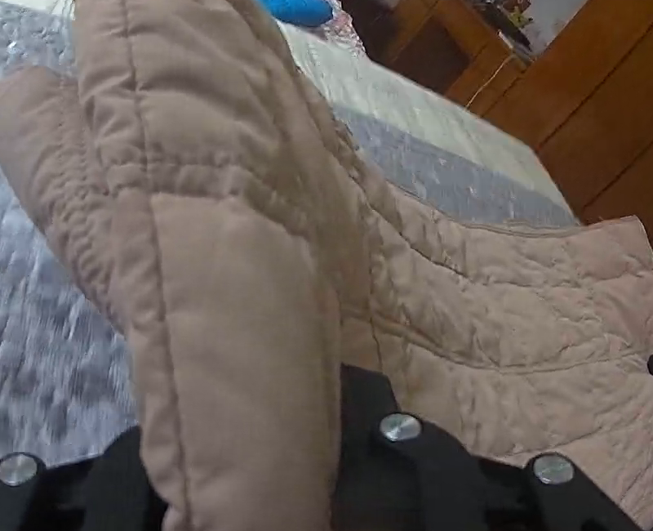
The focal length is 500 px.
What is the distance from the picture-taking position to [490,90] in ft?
7.842

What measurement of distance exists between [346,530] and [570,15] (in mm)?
3342

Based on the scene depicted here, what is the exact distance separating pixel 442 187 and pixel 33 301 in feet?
1.665

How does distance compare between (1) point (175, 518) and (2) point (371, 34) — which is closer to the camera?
(1) point (175, 518)

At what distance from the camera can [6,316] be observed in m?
0.231

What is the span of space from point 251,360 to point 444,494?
0.037 meters

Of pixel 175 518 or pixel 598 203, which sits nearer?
pixel 175 518

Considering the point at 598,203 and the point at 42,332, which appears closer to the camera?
the point at 42,332

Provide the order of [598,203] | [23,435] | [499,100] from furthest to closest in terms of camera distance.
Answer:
1. [499,100]
2. [598,203]
3. [23,435]

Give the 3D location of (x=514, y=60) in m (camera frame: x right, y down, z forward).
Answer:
(0.974, -1.003, 2.263)

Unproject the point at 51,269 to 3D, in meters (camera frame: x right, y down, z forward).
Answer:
(-0.160, 0.005, 0.264)

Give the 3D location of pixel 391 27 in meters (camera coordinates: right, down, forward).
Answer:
(0.433, -1.483, 2.895)

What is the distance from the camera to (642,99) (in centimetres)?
169.3

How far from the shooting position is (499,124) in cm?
233.5

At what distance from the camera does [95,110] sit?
3.33 inches

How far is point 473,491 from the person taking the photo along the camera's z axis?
71 millimetres

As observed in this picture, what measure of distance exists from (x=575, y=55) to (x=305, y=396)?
95.23 inches

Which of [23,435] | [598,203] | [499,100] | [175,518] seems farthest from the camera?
[499,100]

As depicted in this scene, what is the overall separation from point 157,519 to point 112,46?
0.288 ft

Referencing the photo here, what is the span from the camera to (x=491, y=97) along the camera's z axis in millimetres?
2376

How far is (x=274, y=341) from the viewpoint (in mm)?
77

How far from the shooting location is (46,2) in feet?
1.320

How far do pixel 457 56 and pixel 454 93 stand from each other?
8.82 inches
